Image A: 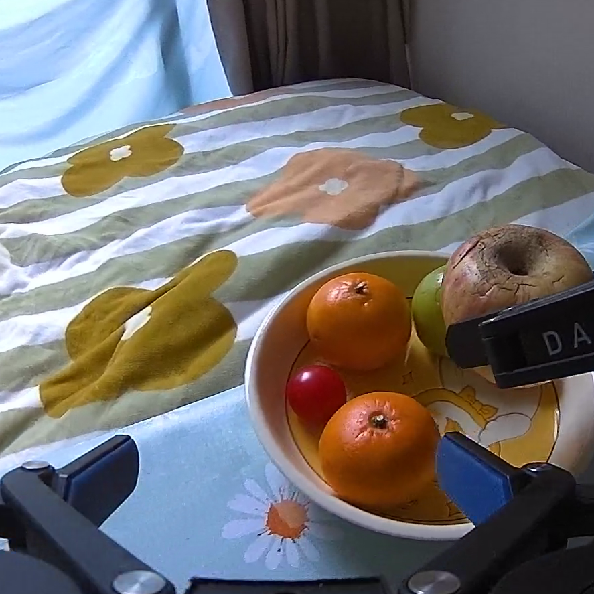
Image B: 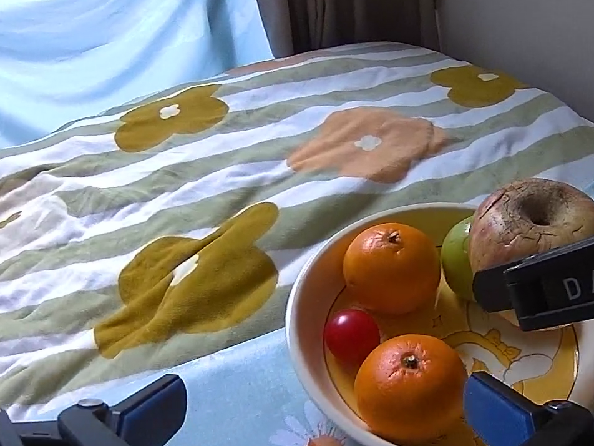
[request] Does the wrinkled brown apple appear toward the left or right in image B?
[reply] right
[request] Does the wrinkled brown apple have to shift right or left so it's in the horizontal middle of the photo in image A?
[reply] left
